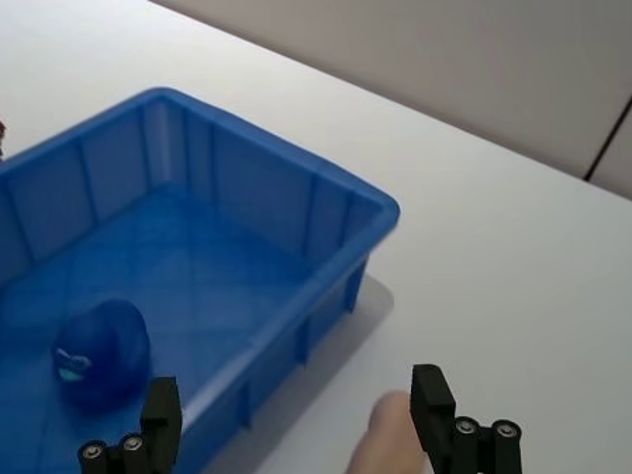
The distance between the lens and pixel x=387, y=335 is 32 centimetres.
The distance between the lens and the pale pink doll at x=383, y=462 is 21 centimetres.
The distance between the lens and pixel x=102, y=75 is 48 centimetres.
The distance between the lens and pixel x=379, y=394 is 29 centimetres.
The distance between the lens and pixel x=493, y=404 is 29 centimetres.
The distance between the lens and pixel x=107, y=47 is 51 centimetres.
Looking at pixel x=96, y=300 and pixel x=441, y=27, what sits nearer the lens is pixel x=96, y=300.
